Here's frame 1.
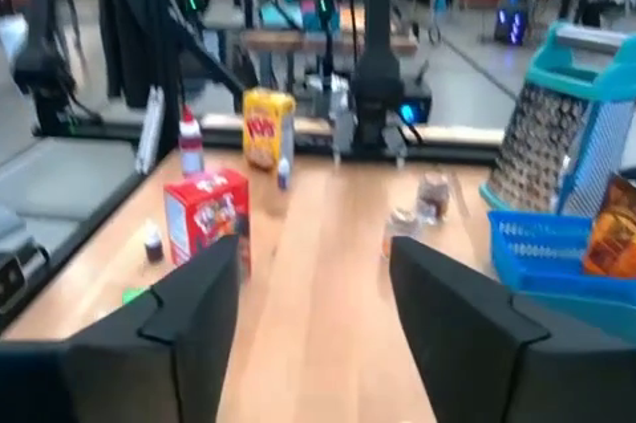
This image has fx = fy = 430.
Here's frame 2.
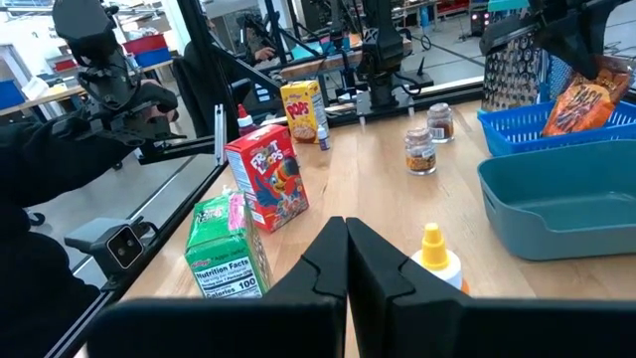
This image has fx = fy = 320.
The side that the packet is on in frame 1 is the right.
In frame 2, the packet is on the right.
